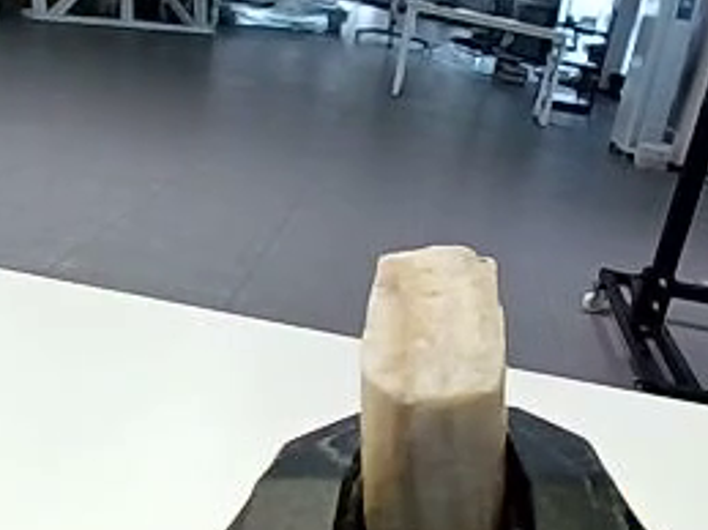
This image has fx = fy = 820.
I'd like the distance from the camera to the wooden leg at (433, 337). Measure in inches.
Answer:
3.0 in
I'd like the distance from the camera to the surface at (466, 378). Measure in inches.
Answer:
2.8 in
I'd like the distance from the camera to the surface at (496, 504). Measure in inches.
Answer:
2.8 in
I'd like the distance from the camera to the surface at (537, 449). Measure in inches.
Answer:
3.0 in
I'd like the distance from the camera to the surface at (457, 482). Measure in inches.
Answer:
2.8 in
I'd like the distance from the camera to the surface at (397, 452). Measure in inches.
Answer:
2.8 in
